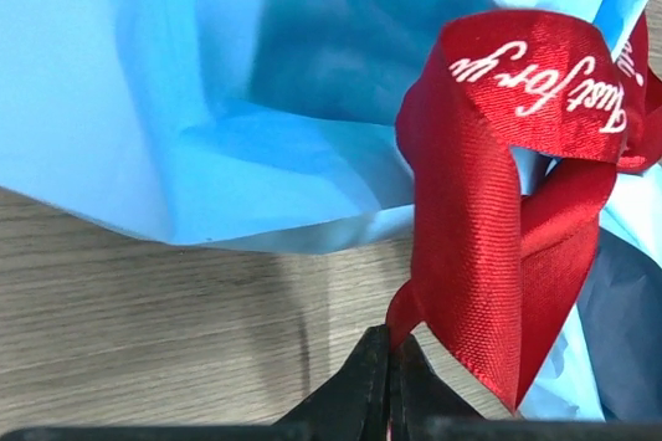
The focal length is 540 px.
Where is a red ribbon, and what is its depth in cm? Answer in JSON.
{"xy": [522, 86], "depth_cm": 9.4}
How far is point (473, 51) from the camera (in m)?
0.091
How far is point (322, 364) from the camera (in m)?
0.183
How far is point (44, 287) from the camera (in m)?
0.129
